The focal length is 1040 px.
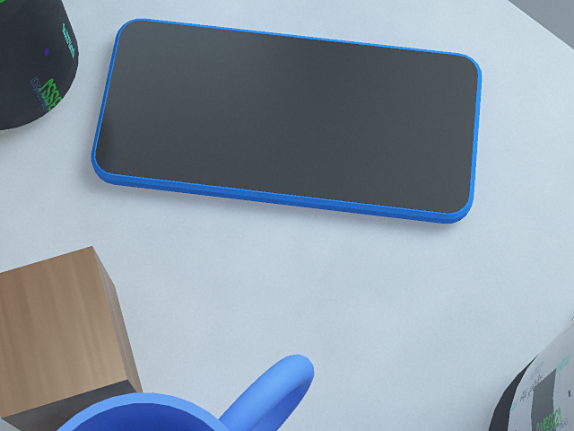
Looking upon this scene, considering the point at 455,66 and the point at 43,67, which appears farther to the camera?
the point at 455,66

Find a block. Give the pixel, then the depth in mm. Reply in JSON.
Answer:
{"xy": [61, 341], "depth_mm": 342}

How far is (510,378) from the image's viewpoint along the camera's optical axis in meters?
0.386

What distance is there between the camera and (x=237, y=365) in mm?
388

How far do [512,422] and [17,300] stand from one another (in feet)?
0.552

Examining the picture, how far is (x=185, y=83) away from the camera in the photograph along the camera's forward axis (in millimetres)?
420

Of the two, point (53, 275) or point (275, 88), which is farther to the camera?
point (275, 88)

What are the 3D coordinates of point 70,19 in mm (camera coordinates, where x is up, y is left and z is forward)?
(83, 92, 440)

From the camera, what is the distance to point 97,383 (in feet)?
1.107

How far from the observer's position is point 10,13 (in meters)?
0.352

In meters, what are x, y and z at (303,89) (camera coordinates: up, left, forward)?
(0.051, -0.007, 0.419)

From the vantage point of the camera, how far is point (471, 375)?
38.7cm

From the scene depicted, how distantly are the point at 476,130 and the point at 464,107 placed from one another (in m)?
0.011

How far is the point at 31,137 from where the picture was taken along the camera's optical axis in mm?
421

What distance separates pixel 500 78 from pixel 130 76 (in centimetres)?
15.2

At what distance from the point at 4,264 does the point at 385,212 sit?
149 millimetres

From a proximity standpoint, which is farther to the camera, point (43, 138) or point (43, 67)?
point (43, 138)

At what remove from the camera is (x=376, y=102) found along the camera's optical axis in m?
0.417
